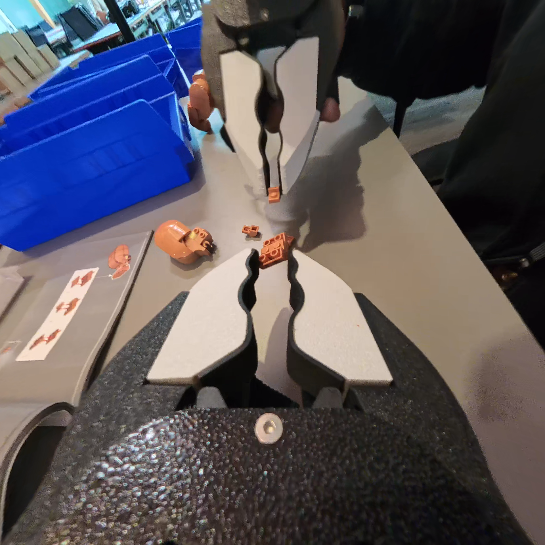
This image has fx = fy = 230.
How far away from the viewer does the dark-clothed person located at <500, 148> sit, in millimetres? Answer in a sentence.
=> The dark-clothed person located at <500, 148> appears at a camera distance of 177 millimetres.
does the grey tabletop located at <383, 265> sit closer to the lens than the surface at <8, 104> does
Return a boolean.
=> True
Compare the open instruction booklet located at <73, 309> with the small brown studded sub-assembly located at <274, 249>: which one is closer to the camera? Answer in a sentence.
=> Between the open instruction booklet located at <73, 309> and the small brown studded sub-assembly located at <274, 249>, the one more in the foreground is the small brown studded sub-assembly.
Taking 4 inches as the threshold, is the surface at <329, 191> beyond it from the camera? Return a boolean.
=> True
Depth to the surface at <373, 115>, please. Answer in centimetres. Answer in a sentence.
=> From where the picture was taken, the surface at <373, 115> is about 30.3 centimetres away.
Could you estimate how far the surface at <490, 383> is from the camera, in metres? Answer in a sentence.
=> Along the camera's viewing axis, the surface at <490, 383> is 0.128 metres out.
